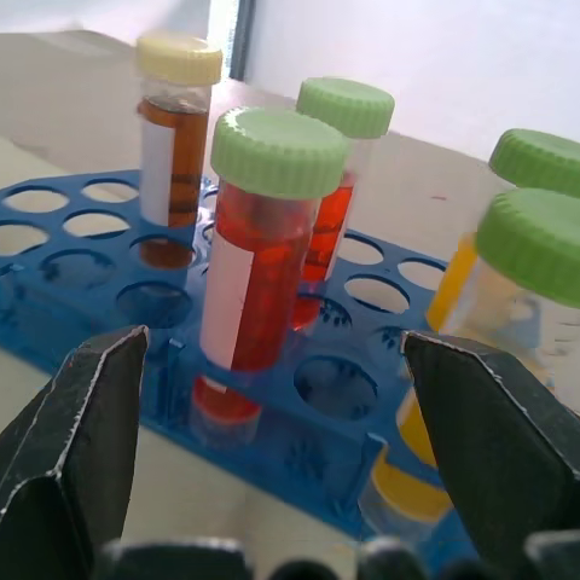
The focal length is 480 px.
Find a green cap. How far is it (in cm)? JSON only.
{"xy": [282, 154], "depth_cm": 11.3}
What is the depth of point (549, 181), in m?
0.151
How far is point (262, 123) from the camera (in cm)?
12.4
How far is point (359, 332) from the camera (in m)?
0.188
